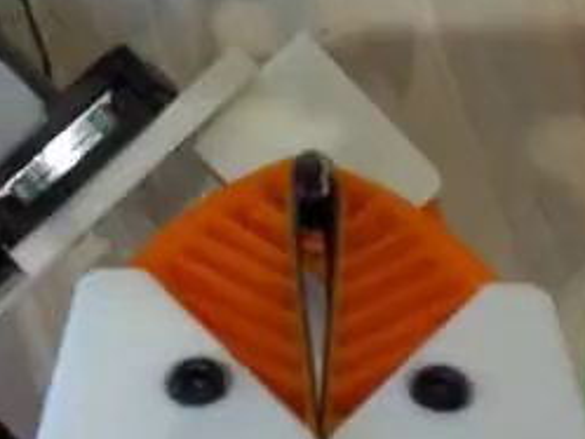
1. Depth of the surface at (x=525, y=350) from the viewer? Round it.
Roughly 15 cm.
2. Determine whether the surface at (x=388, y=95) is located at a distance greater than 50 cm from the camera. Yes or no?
no
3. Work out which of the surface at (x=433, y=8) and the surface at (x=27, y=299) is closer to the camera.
Pretty sure it's the surface at (x=433, y=8).
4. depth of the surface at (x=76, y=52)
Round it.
Looks like 38 cm.
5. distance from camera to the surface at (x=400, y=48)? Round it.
Roughly 36 cm.
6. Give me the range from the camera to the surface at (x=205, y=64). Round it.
About 38 cm from the camera.
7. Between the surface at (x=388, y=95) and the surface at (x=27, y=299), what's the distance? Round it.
Best guess: 20 cm.
